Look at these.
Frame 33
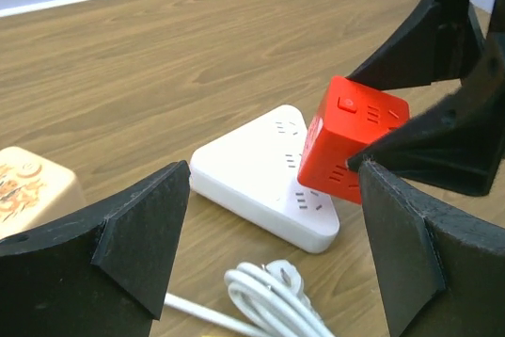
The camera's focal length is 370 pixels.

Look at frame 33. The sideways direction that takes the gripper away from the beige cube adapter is right.
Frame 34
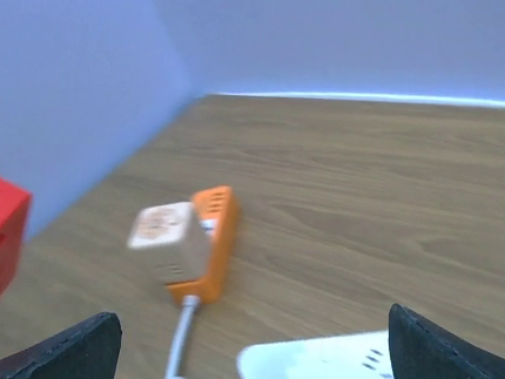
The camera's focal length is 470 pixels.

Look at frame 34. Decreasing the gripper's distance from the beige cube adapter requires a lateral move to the left.
